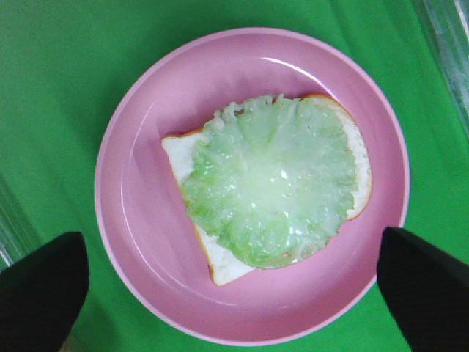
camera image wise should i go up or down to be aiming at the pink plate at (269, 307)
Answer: Down
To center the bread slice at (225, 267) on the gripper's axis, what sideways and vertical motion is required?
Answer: Left: 0.004 m, then down: 0.082 m
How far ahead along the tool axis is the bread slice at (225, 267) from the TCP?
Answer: 0.102 m
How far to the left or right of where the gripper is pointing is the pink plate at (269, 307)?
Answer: Right: 0.028 m
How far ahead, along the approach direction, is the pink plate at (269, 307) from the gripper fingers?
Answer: 0.106 m
